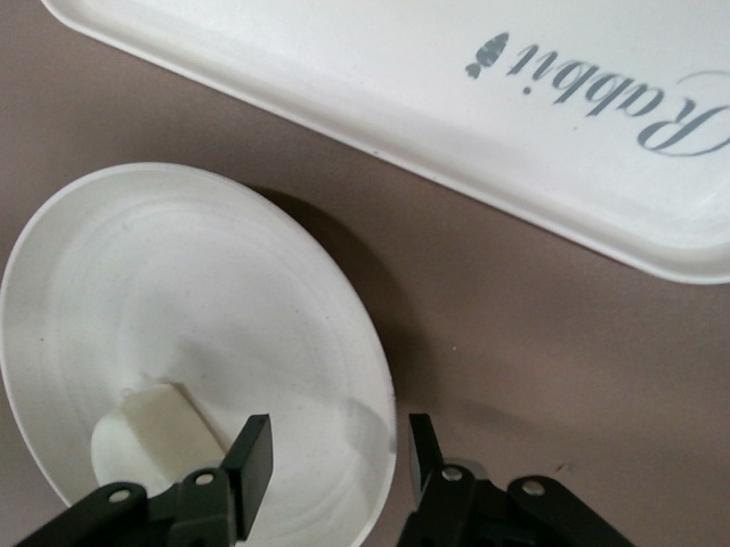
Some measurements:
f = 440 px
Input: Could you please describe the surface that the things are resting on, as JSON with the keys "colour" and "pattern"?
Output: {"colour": "greyish brown", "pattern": "plain"}
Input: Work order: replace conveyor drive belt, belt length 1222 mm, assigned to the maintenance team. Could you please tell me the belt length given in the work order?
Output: 1222 mm
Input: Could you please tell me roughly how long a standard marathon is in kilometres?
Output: About 42.2 kilometres
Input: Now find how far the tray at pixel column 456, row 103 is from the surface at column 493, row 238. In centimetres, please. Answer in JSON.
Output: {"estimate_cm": 5.1}
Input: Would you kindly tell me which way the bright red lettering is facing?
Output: The lettering is actually grey rather than red, and it appears upside down.
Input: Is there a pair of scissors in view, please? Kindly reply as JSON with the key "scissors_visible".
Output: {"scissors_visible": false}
